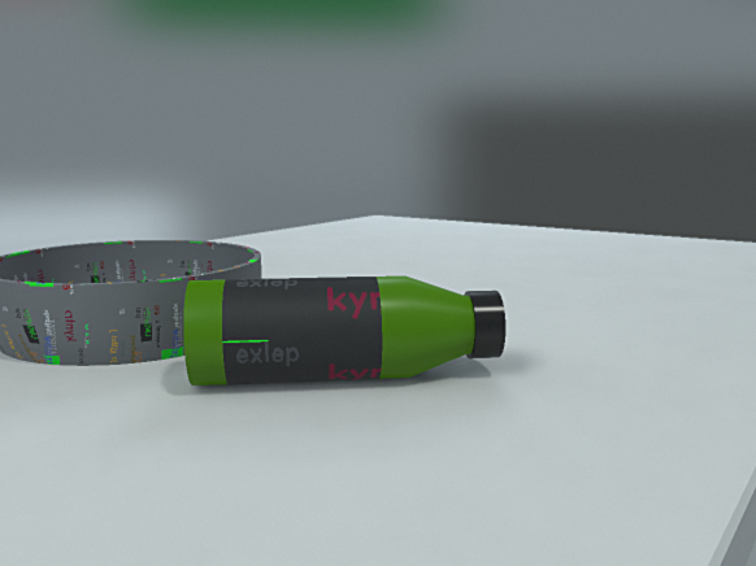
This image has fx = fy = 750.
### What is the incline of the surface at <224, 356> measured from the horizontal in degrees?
79

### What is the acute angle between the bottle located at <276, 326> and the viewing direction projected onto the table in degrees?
84

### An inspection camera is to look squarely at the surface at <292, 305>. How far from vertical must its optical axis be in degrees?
49

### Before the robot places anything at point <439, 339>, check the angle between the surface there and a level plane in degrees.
86

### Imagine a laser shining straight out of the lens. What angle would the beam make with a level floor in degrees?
11

